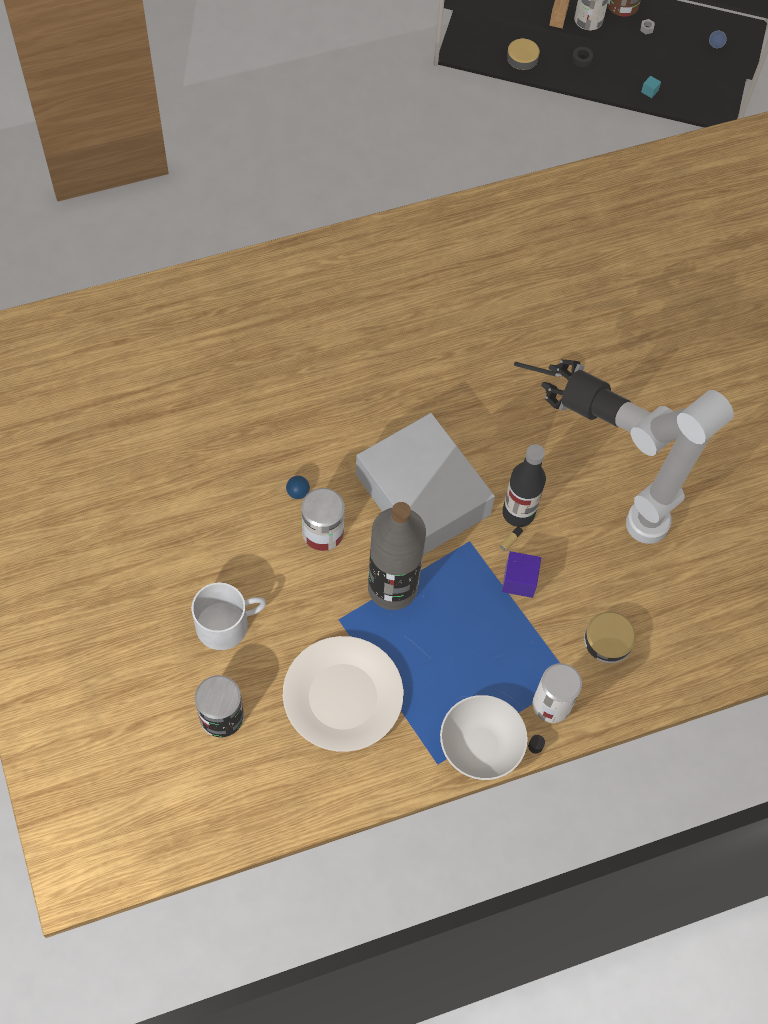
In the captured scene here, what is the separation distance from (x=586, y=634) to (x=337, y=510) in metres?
0.478

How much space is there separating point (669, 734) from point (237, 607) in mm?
1117

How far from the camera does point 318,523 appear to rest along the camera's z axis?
247.8 cm

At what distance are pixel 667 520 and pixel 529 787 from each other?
778mm

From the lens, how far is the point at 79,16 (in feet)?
10.414

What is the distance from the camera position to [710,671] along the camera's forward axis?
2.506 metres

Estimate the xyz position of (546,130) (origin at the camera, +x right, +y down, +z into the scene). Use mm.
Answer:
(430, -1010, 3845)

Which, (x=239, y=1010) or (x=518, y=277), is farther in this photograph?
(x=518, y=277)

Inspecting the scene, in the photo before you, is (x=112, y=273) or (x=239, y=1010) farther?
(x=112, y=273)

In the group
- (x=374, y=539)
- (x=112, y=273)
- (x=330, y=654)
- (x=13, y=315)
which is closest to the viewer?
(x=374, y=539)

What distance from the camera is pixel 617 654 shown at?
247.6 centimetres

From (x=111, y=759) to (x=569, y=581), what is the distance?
0.846m

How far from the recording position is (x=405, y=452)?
8.456ft

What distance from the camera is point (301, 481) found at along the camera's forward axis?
258.7cm

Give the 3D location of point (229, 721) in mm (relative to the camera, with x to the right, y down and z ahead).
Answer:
(-250, 340, 2355)

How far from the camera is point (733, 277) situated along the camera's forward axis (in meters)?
2.863

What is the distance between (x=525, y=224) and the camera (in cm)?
289.9
